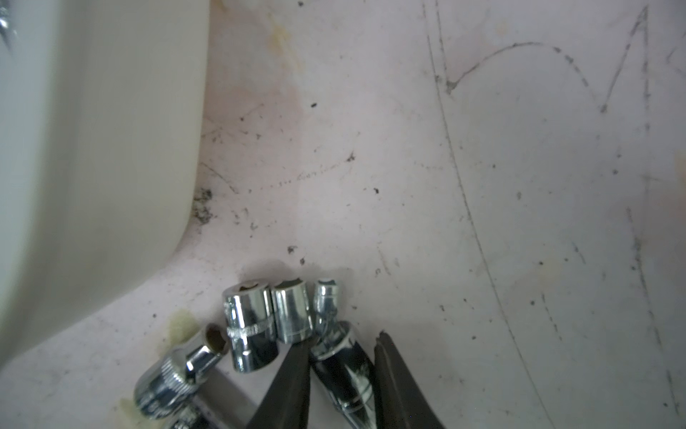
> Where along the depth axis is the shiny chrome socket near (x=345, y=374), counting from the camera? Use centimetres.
8.5 centimetres
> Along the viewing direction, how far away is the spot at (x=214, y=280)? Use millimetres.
96 millimetres
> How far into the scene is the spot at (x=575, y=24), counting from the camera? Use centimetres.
10.7 centimetres
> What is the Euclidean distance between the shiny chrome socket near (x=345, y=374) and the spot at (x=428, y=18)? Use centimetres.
13.6 centimetres
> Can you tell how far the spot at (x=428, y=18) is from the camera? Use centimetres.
10.2 centimetres
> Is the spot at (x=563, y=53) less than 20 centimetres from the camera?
Yes
